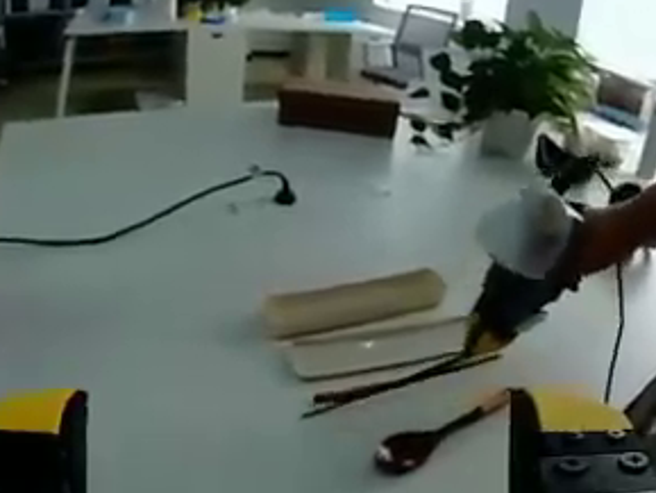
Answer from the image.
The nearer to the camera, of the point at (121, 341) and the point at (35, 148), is the point at (121, 341).
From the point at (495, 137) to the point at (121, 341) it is 100.0 cm.
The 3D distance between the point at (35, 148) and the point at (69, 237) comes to 41.4 cm.
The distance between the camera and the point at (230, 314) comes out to 56.2 cm.
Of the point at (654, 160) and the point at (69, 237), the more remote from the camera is the point at (654, 160).
